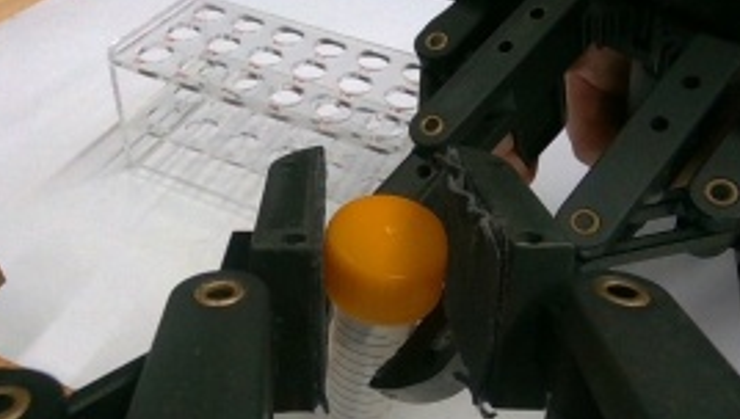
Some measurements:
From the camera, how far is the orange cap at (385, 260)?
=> 9.6 centimeters
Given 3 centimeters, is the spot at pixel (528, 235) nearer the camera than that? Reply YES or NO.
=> NO
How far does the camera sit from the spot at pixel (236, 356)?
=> 6.0 centimeters
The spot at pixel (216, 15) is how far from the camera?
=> 31.8 centimeters
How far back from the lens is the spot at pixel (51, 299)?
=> 25.9 centimeters
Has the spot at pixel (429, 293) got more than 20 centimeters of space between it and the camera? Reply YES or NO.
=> NO
